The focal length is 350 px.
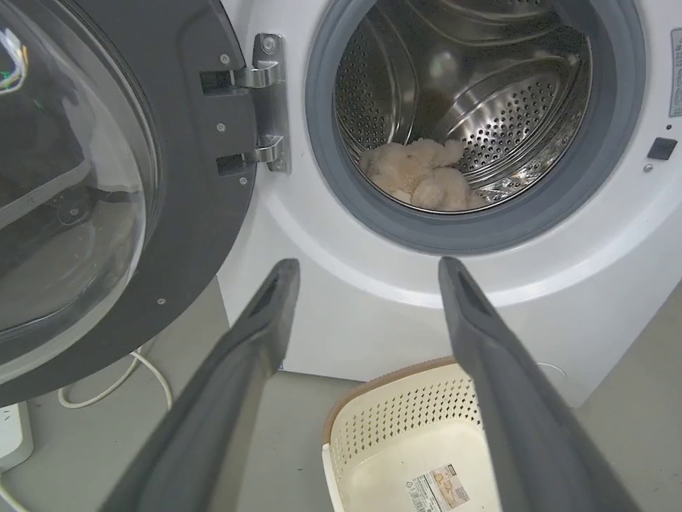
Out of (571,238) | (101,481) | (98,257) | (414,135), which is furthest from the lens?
(414,135)

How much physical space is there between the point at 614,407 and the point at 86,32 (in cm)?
89.3

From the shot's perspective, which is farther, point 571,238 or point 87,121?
point 571,238

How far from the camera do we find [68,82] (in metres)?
0.211

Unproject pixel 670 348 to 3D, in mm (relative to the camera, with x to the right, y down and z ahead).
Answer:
(743, 213, 691)

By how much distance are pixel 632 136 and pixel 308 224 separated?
383 mm

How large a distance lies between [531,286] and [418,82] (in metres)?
0.466

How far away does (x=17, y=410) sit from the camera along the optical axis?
1.940 ft

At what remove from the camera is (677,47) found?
0.869 ft

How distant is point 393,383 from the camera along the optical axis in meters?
0.489

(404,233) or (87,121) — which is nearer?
(87,121)

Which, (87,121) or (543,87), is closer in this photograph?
(87,121)

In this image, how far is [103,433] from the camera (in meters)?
0.594

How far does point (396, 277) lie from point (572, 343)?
0.278m

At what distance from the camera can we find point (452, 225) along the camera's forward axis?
46.8cm

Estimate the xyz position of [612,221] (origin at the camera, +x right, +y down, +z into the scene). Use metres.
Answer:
(0.321, -0.041, 0.373)

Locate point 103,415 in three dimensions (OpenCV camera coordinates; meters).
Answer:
(-0.399, 0.269, 0.618)

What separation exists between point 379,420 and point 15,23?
55.5cm

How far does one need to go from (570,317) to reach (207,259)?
47.1 centimetres

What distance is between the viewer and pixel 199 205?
353 millimetres

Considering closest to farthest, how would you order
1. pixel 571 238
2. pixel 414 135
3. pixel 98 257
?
pixel 98 257, pixel 571 238, pixel 414 135

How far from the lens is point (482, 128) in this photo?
2.299ft

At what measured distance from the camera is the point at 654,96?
0.293 metres
